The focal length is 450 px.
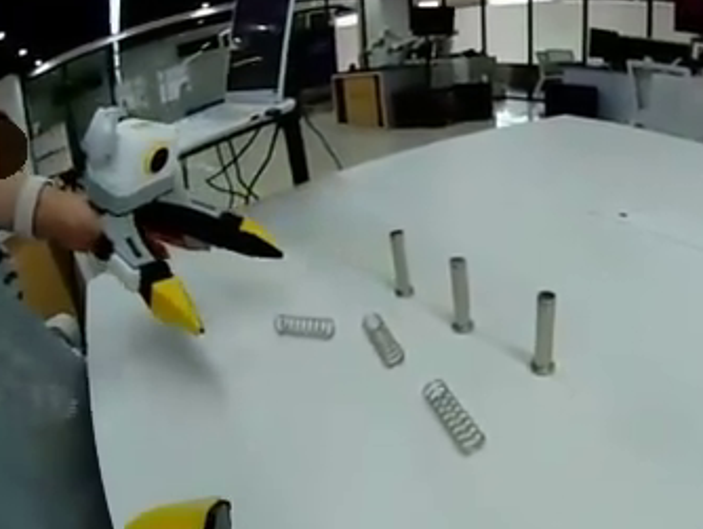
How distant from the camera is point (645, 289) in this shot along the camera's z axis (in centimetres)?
32.3

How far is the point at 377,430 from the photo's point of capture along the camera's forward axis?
254 mm

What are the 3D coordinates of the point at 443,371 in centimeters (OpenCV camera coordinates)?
(6.1, 7.2, 28.9)

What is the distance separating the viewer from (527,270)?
38.5cm

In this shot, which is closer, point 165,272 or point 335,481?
point 335,481

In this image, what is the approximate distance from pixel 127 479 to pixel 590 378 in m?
0.324

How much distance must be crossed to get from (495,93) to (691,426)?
18.718ft

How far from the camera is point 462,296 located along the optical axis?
0.311 meters

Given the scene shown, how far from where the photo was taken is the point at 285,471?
241mm

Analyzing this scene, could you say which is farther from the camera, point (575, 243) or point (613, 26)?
point (613, 26)

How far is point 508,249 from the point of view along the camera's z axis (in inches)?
16.80

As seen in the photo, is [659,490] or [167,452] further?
[167,452]

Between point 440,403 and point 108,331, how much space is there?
0.385 m

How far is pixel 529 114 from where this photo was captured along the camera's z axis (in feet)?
15.172

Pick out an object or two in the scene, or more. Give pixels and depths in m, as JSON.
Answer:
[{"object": "spring", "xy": [453, 414], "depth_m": 0.242}, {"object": "pins", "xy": [464, 296], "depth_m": 0.311}]

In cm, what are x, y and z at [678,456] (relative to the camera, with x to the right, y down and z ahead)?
(17.4, 10.4, 17.8)

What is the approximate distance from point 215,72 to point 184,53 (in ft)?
2.118

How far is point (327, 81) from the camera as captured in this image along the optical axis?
588.3 cm
